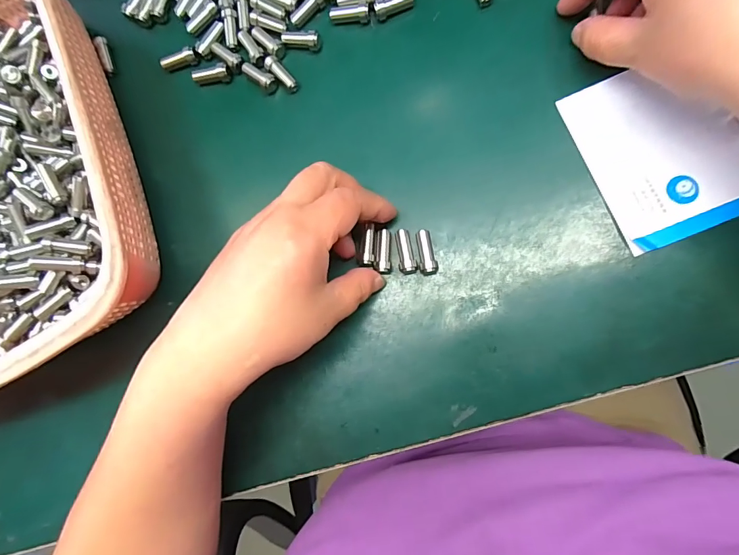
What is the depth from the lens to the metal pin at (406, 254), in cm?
25.2
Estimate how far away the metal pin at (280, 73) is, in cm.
27.7
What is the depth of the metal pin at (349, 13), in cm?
27.2
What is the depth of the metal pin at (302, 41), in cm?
27.6
